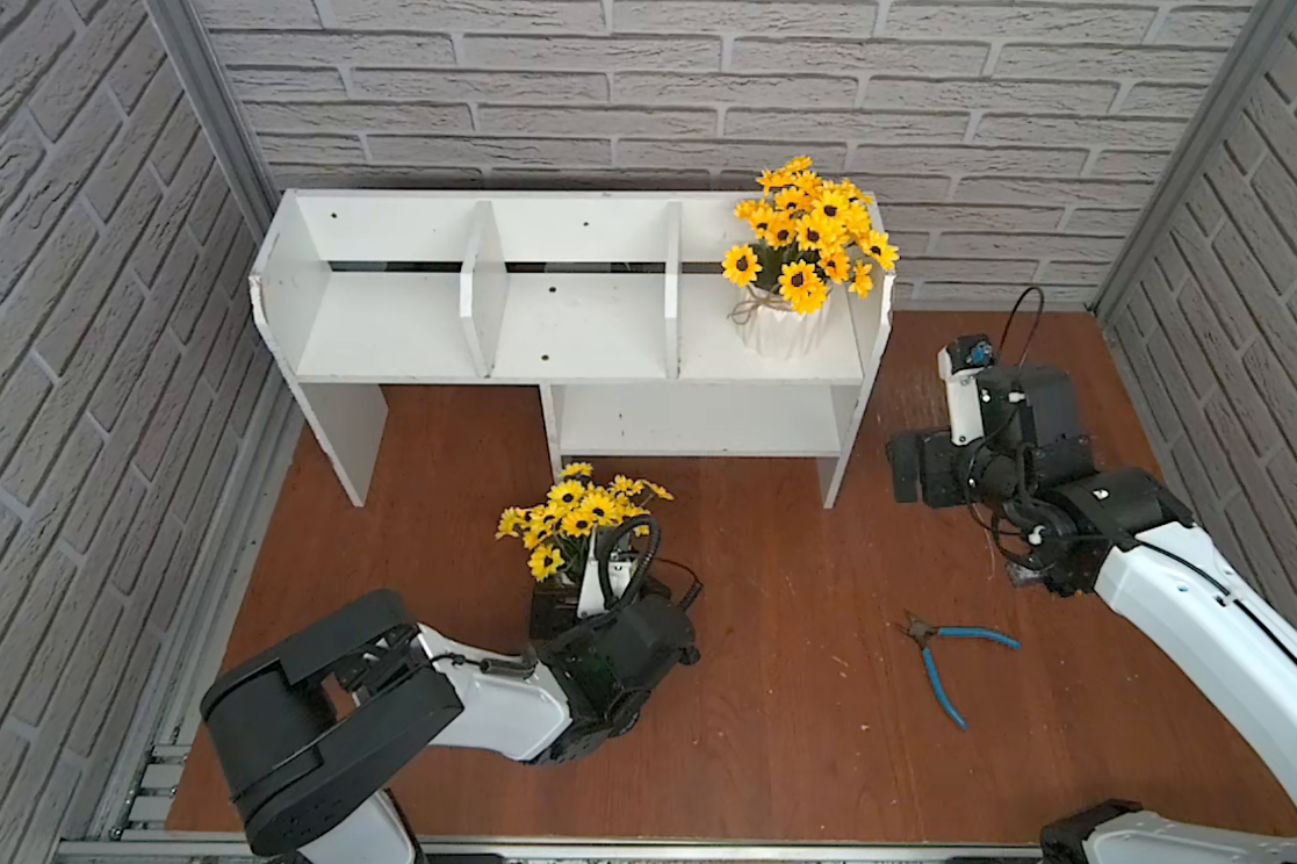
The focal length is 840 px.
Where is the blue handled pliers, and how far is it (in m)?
(924, 635), 0.917 m
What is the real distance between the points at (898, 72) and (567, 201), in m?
0.455
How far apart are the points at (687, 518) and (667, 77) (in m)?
0.532
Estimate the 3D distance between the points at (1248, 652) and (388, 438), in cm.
92.2
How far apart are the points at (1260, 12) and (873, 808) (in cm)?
93.8
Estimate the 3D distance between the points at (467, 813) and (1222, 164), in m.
1.125
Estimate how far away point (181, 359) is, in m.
0.966
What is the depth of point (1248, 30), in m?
0.933
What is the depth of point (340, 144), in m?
1.089
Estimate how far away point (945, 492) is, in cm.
73.9
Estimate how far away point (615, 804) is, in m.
0.813
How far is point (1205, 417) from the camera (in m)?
1.050
